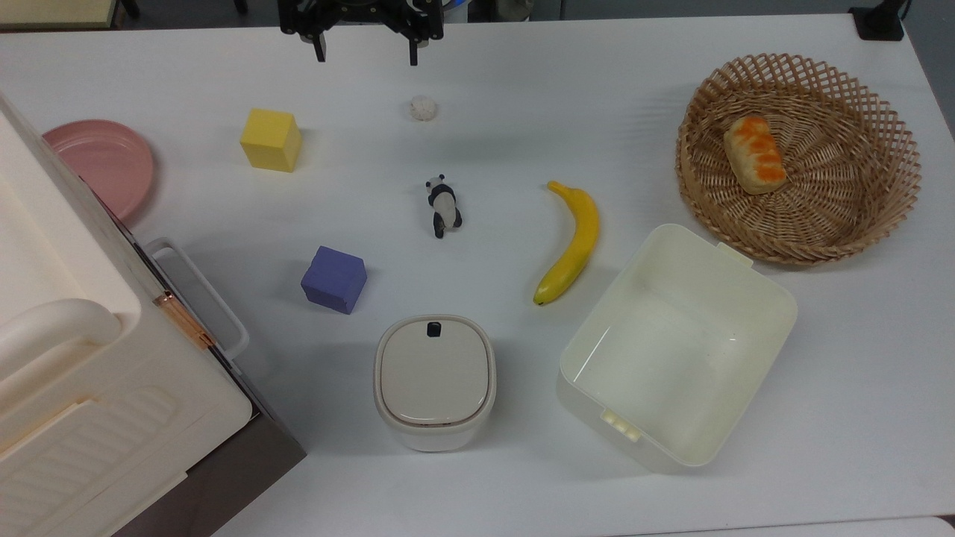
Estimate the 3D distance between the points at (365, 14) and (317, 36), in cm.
6.4
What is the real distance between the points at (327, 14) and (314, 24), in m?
0.022
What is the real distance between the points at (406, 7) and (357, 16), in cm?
4.8
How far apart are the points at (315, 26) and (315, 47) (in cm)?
3.3
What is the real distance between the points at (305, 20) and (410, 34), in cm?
10.0
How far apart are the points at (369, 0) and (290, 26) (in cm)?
10.6
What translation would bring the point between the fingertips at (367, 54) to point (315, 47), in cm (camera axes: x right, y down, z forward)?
-4.6, 0.2, -2.8
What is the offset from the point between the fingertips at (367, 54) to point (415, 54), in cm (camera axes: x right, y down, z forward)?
5.1, 0.5, -1.9
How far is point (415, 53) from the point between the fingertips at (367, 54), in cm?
5.5
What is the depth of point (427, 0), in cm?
58.6
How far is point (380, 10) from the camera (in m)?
0.592
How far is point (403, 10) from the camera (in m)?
0.620
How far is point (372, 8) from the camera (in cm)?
58.7
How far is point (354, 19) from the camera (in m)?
0.613
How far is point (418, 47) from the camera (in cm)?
65.7
